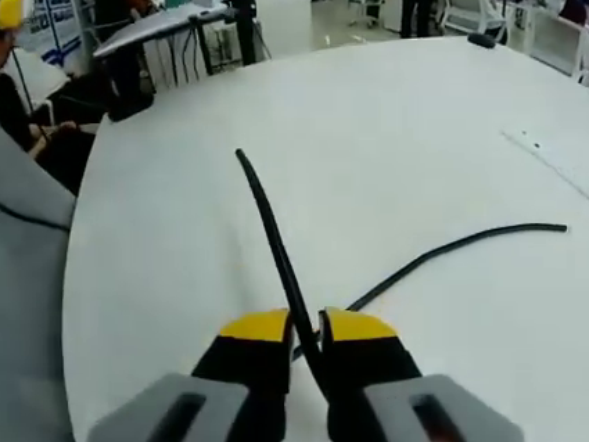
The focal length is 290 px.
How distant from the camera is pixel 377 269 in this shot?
0.22 m

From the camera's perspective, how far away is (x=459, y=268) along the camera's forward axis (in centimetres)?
20.6

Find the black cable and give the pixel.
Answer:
(268, 218)

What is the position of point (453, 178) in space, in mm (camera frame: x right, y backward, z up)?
(168, -274, 41)

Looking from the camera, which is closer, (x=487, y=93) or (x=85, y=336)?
(x=85, y=336)

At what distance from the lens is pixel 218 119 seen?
0.40 metres

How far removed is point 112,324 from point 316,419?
17.1 centimetres

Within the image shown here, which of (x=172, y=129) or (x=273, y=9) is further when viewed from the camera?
(x=273, y=9)

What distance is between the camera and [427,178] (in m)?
0.28

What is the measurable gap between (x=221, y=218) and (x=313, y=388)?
17.1 centimetres

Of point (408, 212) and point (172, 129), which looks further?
point (172, 129)

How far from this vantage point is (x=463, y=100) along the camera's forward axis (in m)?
0.39

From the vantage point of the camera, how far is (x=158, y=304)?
21.3cm

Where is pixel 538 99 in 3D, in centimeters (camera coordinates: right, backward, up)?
(48.8, -39.3, 22.5)

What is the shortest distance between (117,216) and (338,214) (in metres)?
0.24

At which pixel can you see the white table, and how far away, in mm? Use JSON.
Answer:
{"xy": [423, 124], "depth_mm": 348}

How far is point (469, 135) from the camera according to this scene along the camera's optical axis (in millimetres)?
324

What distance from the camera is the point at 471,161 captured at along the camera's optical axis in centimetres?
28.9

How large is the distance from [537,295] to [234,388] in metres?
0.24
